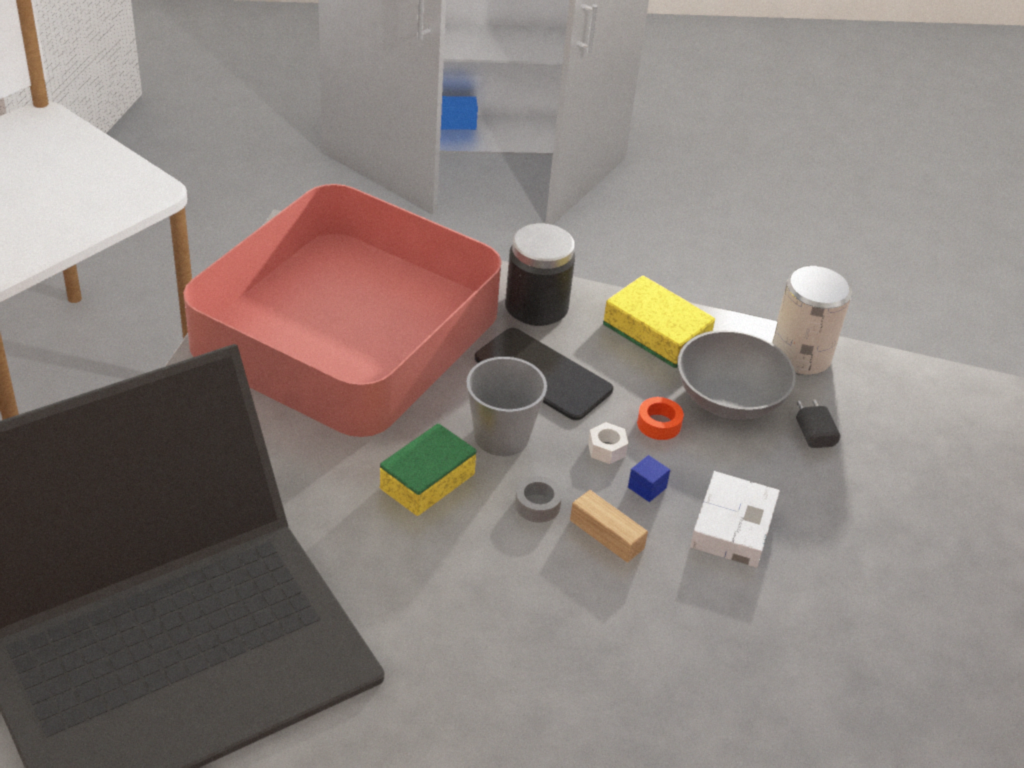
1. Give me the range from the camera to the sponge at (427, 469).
About 147 cm.
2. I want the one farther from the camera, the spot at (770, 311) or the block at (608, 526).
I'd go with the spot at (770, 311).
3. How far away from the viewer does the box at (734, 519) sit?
Close to 147 cm.
